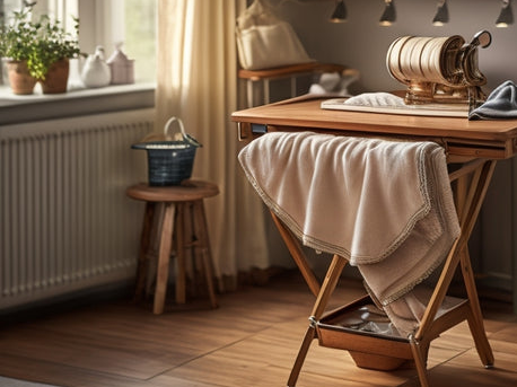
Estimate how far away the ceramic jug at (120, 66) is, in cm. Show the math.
Edges: (119, 42), (121, 84)
True span ≈ 16.7 cm
Span in the image = √((121 − 119)² + (84 − 42)²) = 42 px
Focal length ≈ 1230 px
Distance from the camera = focal length × true span ÷ span in the image = 1230 × 16.7 ÷ 42 = 489.1 cm
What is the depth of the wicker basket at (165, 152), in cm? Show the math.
Edges: (148, 182), (201, 145)
True span ≈ 25.1 cm
Span in the image = √((201 − 148)² + (182 − 145)²) = 65 px
Distance from the camera = focal length × true span ÷ span in the image = 1230 × 25.1 ÷ 65 = 475.0 cm
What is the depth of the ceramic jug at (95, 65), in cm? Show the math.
Edges: (97, 46), (97, 88)
True span ≈ 16.2 cm
Span in the image = 88 − 46 = 42 px
Distance from the camera = focal length × true span ÷ span in the image = 1230 × 16.2 ÷ 42 = 474.4 cm
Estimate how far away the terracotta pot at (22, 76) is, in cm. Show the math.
Edges: (21, 61), (21, 95)
True span ≈ 12.7 cm
Span in the image = 95 − 61 = 34 px
Distance from the camera = focal length × true span ÷ span in the image = 1230 × 12.7 ÷ 34 = 459.4 cm
